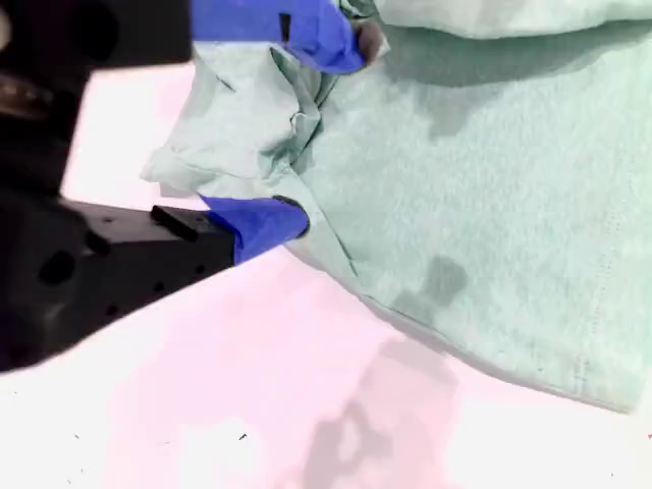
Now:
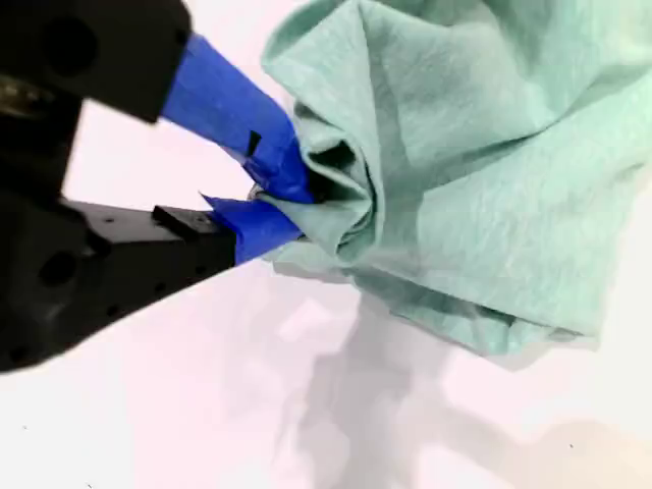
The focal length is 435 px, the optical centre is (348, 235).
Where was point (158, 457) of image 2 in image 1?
[135, 428]
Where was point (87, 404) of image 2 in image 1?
[77, 381]
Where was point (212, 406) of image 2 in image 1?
[195, 372]
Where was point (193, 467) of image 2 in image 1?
[167, 434]
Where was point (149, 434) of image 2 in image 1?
[131, 406]
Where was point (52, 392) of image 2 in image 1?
[46, 372]
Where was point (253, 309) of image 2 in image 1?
[244, 278]
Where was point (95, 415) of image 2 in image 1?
[83, 390]
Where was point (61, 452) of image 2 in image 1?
[42, 428]
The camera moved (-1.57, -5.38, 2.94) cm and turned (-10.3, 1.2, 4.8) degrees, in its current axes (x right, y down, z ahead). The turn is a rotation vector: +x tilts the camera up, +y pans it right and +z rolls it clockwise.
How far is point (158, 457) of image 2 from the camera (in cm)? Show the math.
Match in image 1: (135, 428)
Lens distortion: too large to triangulate
Depth by eye ≈ 26.5 cm
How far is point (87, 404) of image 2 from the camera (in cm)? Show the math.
Match in image 1: (77, 381)
Lens distortion: too large to triangulate
Depth by eye ≈ 30.1 cm
